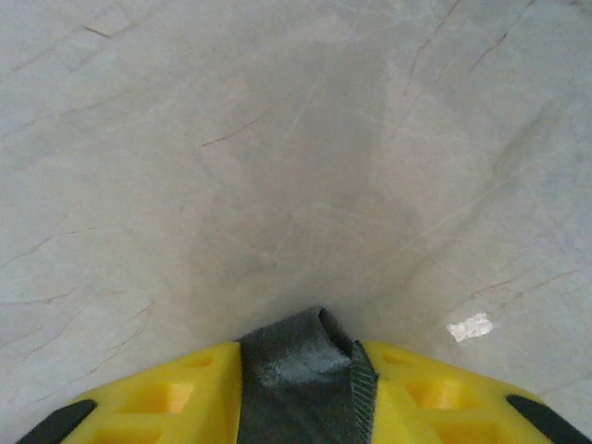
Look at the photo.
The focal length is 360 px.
The estimated depth of the black shirt at pixel (296, 370) from the camera is 89 millimeters.
The estimated depth of pixel (539, 419) from the camera is 56 millimeters.
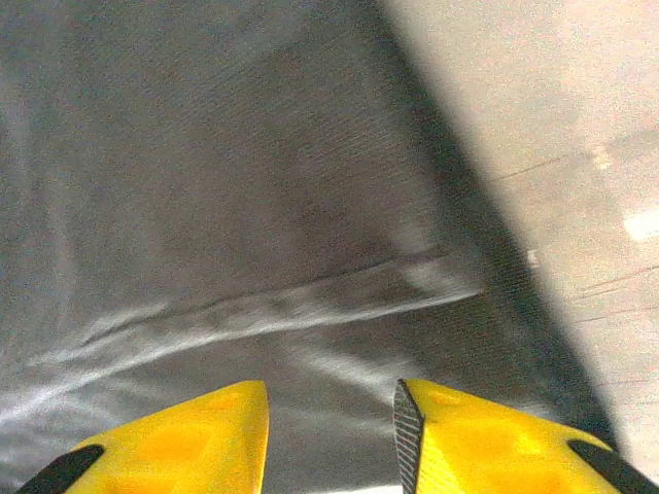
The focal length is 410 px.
The estimated depth of the table at pixel (556, 104) from the camera is 75 millimeters.
The estimated depth of the black t-shirt at pixel (207, 207) from the camera is 108 millimeters.
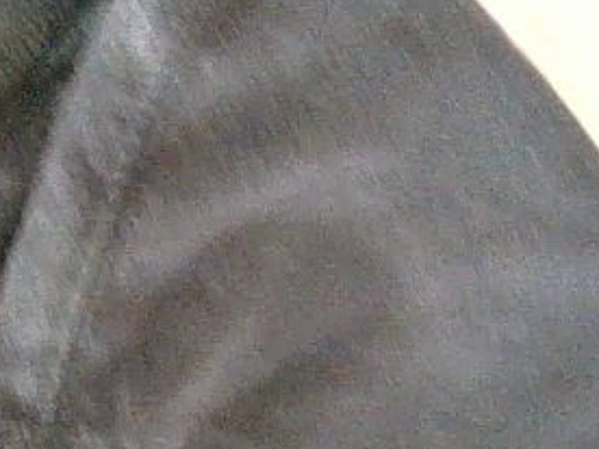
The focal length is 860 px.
The estimated depth of the dark cloth at pixel (272, 265) from the camera is 190 millimeters.
The estimated depth of pixel (170, 445) from the camera is 184 millimeters.
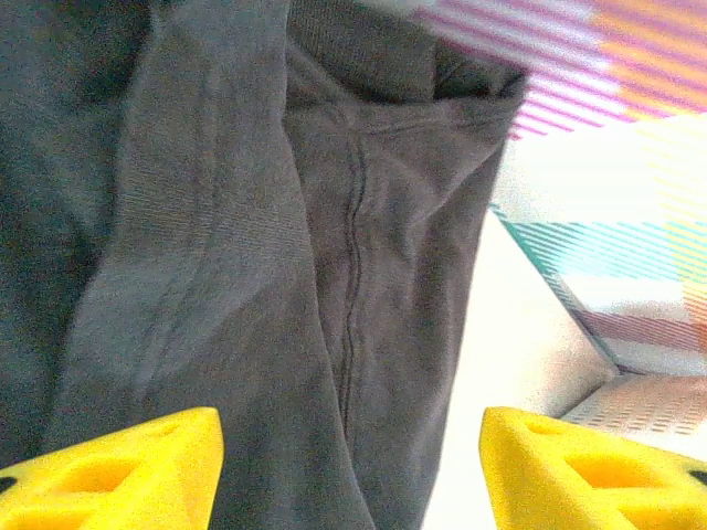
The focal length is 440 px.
The estimated depth of pixel (531, 39) from the camera is 165 millimeters.
The estimated depth of pixel (238, 373) from the camera is 145 millimeters.
